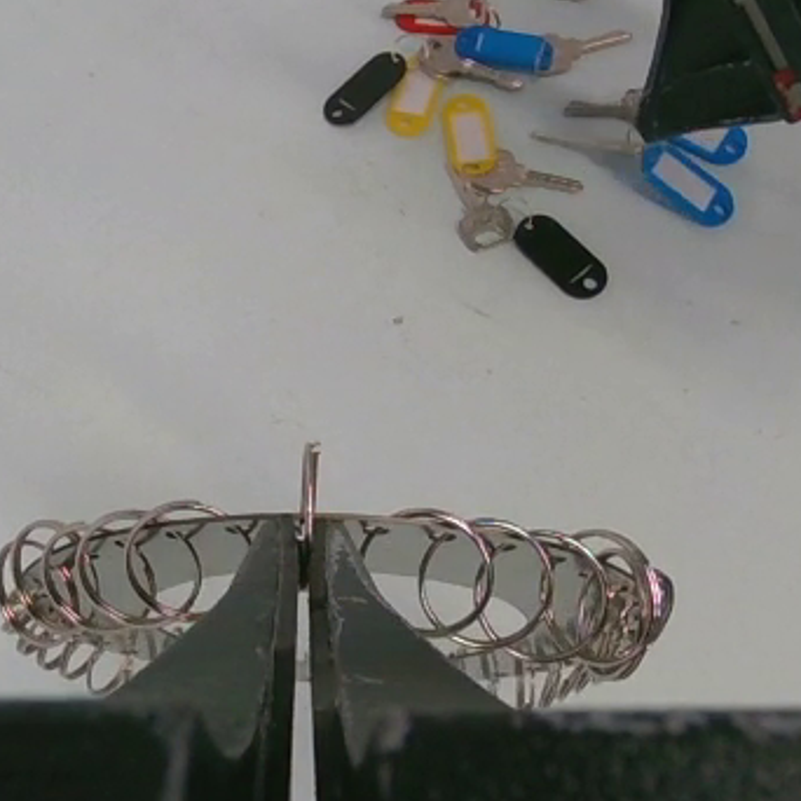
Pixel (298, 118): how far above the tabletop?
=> Relative to the tabletop, the height of pixel (298, 118) is 0 mm.
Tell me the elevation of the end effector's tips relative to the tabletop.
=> The tool tip's height over the tabletop is 214 mm.
